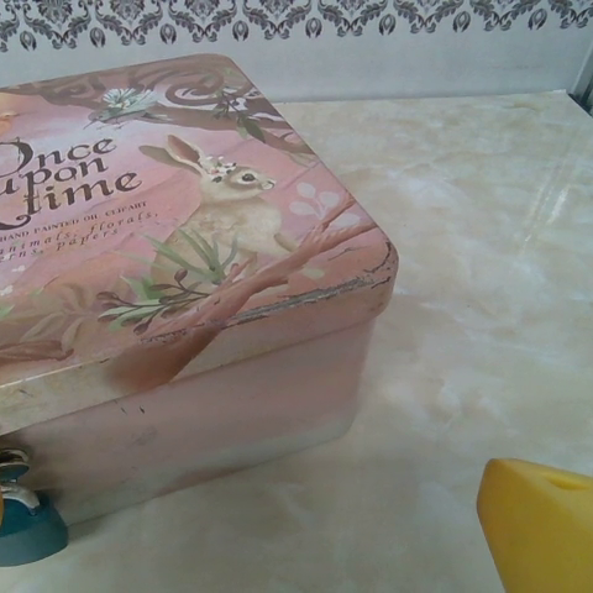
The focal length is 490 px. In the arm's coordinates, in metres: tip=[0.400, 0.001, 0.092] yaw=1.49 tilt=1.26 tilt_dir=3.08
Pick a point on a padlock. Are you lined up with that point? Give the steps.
Padlock: pixel (35, 539)
Where the gripper would land, going straight down: below the picture
Gap right in the picture ≈ -0.066 m
Gap up in the picture ≈ 0.014 m
Picture right, in the arm's axes = (cos(yaw), sin(yaw)) = (cos(1.49), sin(1.49)) = (0.081, 0.997)
Picture up, in the arm's axes = (-sin(yaw), cos(yaw)) = (-0.997, 0.081)
Move = gap right × picture right + gap up × picture up = -0.066 × (0.081, 0.997) + 0.014 × (-0.997, 0.081) = (-0.019, -0.065) m
Target = tip + move = (0.400, 0.001) + (-0.019, -0.065) = (0.381, -0.064) m
Distance to move = √((-0.019)² + (-0.065)²) = 0.068 m
Lined up (within 0.02 m)? 0.068 ≥ 0.02, so no
